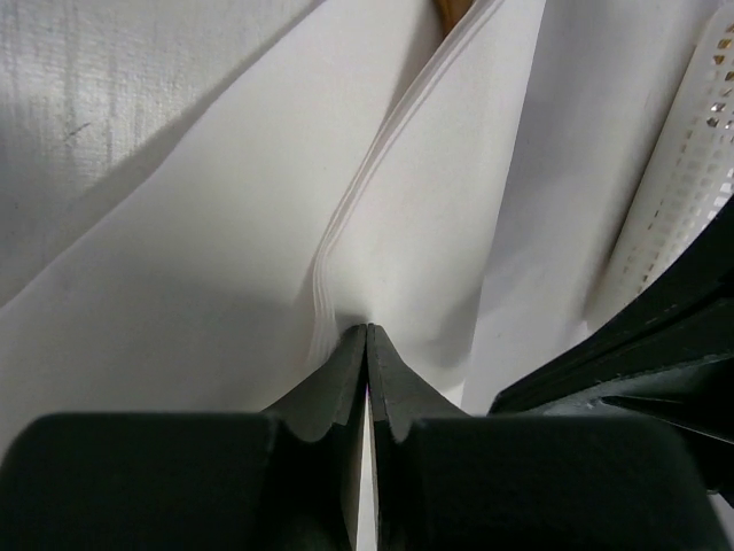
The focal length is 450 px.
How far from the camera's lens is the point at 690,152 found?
1.091 ft

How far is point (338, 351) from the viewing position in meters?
0.11

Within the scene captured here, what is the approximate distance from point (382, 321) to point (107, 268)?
8.8cm

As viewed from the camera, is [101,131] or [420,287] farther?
[420,287]

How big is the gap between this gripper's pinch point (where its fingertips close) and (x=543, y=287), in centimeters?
18.0

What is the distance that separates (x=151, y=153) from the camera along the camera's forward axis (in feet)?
0.25

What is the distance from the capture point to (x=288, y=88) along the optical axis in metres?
0.09

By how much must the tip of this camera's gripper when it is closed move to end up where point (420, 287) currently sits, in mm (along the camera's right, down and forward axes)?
(23, -15, 9)

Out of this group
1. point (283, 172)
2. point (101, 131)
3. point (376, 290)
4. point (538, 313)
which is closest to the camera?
point (101, 131)

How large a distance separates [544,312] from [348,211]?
0.782ft

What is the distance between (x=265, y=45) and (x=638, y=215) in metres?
0.38

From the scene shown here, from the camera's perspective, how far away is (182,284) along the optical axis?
93mm

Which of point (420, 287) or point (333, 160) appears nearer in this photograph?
point (333, 160)

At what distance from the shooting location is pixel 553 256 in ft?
0.90

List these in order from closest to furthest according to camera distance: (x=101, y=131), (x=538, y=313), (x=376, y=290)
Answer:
1. (x=101, y=131)
2. (x=376, y=290)
3. (x=538, y=313)

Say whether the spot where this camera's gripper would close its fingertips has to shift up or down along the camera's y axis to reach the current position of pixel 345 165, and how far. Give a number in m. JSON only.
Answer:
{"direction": "up", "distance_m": 0.046}

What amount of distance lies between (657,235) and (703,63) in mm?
131

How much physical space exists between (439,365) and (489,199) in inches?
2.80

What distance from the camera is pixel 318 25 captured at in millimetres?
90

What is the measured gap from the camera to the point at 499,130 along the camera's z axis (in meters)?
0.15

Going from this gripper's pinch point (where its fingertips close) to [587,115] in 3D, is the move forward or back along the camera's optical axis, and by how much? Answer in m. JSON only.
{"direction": "forward", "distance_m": 0.076}

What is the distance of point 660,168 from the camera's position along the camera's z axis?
35.2 cm

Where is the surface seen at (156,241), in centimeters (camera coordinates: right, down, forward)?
(-3.9, -0.8, 8.6)

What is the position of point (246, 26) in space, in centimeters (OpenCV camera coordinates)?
(-2.0, -4.7, 8.0)

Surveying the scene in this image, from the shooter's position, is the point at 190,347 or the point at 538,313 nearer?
the point at 190,347

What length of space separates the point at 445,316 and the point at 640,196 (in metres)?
0.29

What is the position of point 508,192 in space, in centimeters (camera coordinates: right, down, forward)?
(6.4, -3.9, 18.8)
